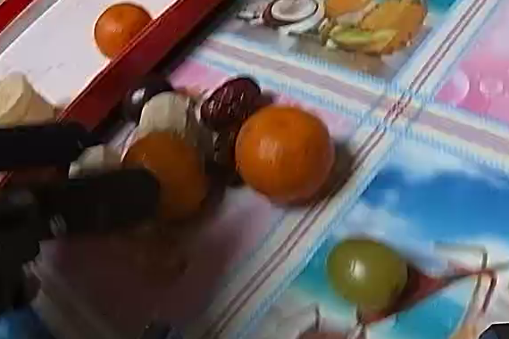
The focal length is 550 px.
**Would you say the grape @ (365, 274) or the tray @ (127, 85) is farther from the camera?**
tray

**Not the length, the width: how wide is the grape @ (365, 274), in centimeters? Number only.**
2.7

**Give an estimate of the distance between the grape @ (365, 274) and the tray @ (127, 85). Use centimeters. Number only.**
17.6

